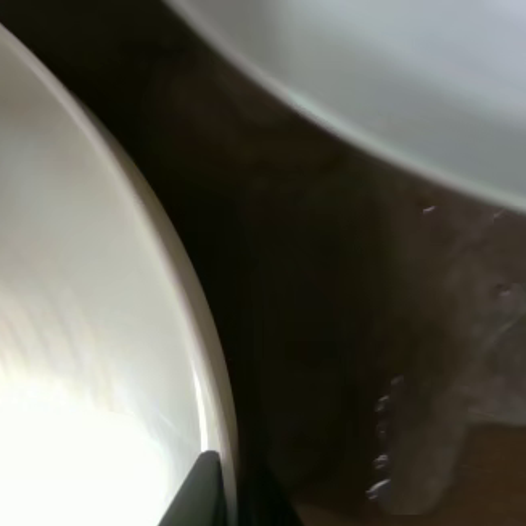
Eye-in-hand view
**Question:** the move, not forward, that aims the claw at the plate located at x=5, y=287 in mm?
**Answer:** Left: 50 millimetres, up: 23 millimetres

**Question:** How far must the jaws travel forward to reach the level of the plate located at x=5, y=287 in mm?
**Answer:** 33 millimetres

